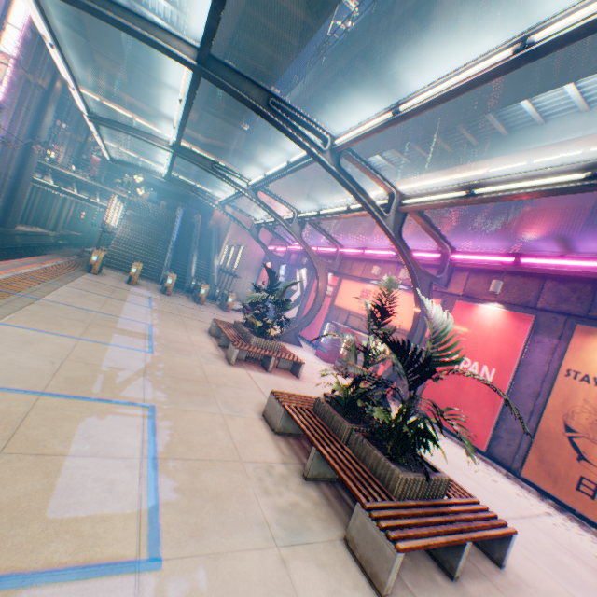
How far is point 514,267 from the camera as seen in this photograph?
888 centimetres

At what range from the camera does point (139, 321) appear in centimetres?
1063

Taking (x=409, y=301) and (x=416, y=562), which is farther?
(x=409, y=301)

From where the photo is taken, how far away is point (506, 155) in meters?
16.5

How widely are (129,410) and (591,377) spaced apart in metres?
10.4

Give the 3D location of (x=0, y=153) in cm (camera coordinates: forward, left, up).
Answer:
(2128, 2125, 1034)

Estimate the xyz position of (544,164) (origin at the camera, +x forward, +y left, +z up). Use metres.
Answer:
(16.14, -13.29, 7.24)

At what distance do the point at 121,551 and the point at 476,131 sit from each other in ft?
74.6

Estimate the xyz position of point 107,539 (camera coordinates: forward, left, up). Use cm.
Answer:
(288, 184, -233)

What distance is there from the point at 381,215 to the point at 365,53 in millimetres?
11413

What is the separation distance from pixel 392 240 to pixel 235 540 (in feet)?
28.2

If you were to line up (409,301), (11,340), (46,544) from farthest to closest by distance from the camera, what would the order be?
(409,301)
(11,340)
(46,544)

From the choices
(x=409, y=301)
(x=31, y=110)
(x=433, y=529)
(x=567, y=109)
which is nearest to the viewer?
(x=433, y=529)

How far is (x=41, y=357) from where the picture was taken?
5789mm

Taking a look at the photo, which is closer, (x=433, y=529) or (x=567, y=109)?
(x=433, y=529)

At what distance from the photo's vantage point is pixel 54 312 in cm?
845

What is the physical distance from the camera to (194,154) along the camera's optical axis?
42.7 feet

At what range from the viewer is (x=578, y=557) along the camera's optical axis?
552 centimetres

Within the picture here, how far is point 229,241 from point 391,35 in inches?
773

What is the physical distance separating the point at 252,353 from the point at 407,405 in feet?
23.5

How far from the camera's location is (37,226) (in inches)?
1332

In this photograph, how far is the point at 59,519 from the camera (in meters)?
2.91

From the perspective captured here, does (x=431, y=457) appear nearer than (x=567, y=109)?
Yes
